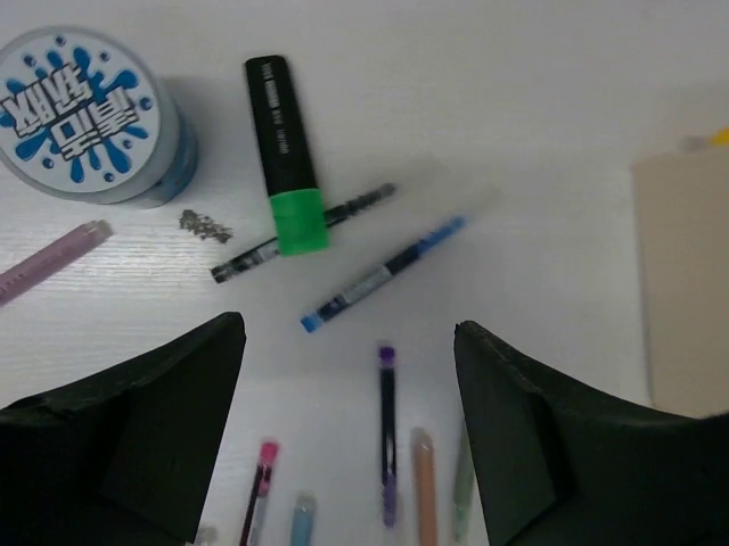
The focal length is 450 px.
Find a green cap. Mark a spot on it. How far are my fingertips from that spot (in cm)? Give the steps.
Where the fingertips would meet: pixel (346, 327), depth ≈ 14.9 cm
Green cap: pixel (297, 209), depth ≈ 23.2 cm
Ahead = object depth - fingertip depth = 23.2 - 14.9 = 8.3 cm
Right of the fingertips ≈ -2.9 cm
Down from the fingertips ≈ -5.2 cm
Distance = √(ahead² + right² + down²) = √(8.3² + (-2.9)² + (-5.2)²) = 10.2 cm
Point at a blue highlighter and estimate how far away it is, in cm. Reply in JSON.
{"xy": [304, 509], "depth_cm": 26.8}
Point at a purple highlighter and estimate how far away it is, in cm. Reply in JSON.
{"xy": [385, 352], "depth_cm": 26.7}
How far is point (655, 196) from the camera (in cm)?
27.6
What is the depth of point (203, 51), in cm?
23.8
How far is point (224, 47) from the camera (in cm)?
24.0
